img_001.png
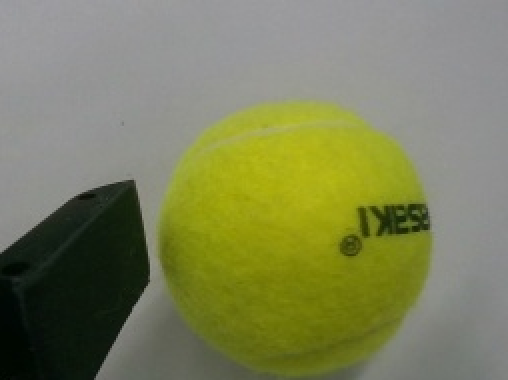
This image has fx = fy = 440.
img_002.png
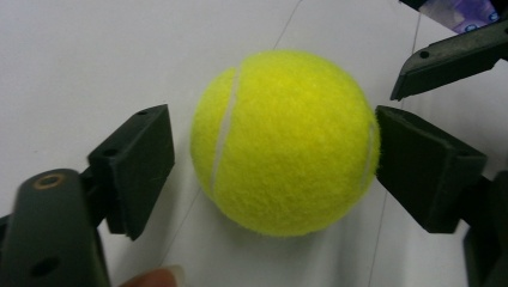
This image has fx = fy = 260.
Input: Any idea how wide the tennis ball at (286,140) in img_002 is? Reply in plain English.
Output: The real width of the tennis ball at (286,140) in img_002 is roughly 5.6cm.
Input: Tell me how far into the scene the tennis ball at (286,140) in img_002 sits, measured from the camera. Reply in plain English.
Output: By my estimate, the tennis ball at (286,140) in img_002 is 6.8cm from the camera.
